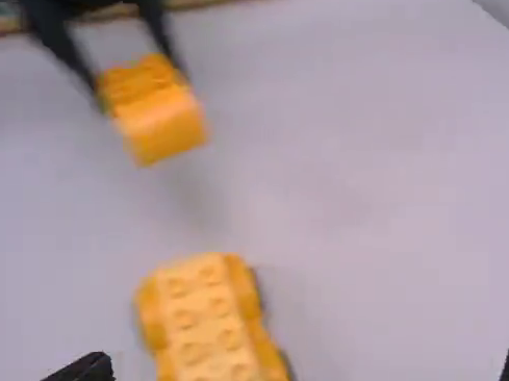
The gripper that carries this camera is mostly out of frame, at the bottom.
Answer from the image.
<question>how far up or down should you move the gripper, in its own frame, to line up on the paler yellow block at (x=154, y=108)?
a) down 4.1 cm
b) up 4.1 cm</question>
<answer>b</answer>
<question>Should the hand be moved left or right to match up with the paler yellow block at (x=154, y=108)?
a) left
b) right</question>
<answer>a</answer>
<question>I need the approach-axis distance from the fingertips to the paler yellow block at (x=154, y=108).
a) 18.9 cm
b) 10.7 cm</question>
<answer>b</answer>
